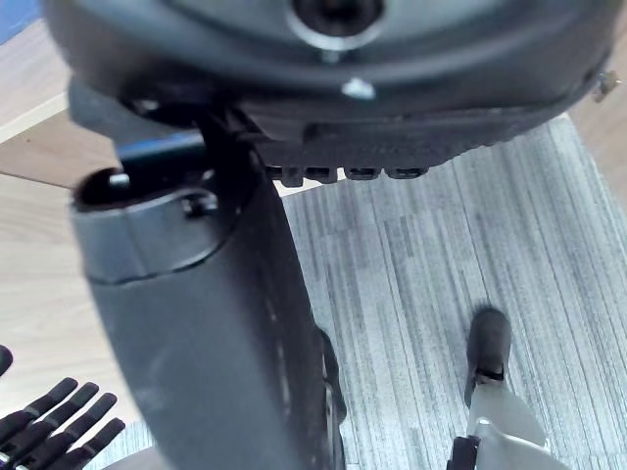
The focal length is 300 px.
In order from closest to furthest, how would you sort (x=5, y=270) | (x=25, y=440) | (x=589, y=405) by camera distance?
(x=25, y=440) → (x=5, y=270) → (x=589, y=405)

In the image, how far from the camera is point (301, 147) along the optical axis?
0.220ft

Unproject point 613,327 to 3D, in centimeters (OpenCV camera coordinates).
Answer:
(50.9, 15.0, 49.5)

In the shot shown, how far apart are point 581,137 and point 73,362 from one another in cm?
99.7

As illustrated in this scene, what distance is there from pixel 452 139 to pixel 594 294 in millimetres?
654

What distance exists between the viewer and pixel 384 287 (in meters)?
0.643

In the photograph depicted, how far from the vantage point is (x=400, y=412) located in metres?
0.599

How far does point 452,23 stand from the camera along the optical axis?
0.038 meters

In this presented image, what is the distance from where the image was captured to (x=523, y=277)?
21.77 inches

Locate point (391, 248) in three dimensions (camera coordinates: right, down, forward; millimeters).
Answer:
(160, 17, 649)

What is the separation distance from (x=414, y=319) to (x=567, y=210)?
0.352m

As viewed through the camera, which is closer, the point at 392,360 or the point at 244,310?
the point at 244,310

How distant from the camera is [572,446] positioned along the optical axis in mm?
493

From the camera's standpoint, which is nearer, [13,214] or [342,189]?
[13,214]

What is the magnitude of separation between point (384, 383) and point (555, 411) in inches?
11.84

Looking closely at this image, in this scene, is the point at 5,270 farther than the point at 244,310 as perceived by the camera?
Yes

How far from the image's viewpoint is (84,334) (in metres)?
0.515

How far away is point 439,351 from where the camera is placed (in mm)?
588

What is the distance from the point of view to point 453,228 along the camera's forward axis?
1.994ft

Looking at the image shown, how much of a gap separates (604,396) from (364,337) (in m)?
0.423

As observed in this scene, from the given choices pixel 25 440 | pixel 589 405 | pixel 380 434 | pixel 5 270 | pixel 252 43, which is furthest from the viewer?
pixel 380 434

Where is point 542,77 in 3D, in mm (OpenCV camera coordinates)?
(36, -27, 47)

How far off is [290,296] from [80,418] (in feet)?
1.114
